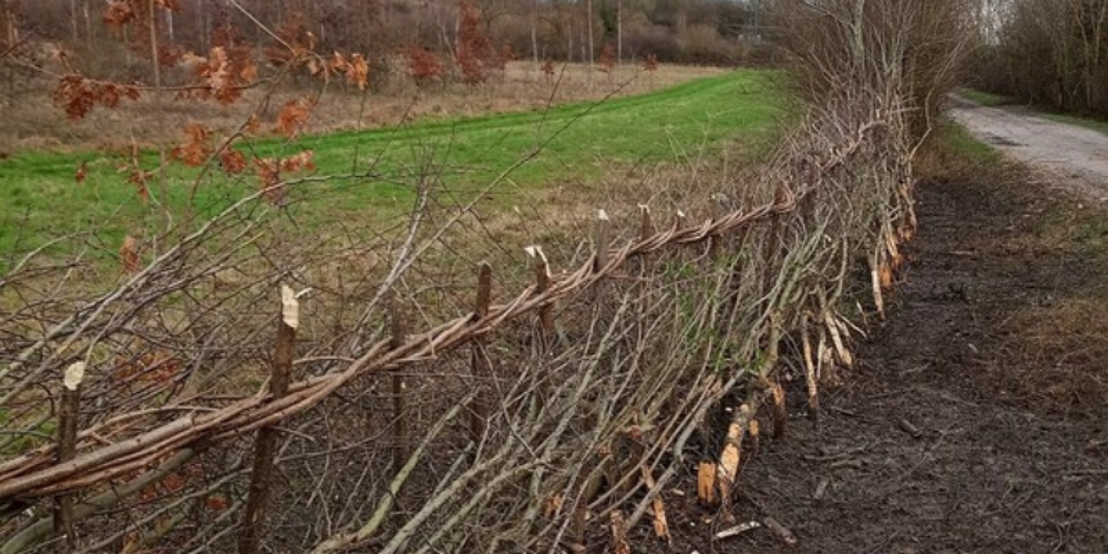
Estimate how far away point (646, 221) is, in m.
4.152
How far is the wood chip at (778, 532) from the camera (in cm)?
426.6
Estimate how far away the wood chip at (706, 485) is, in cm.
437.5
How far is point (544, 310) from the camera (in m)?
3.348
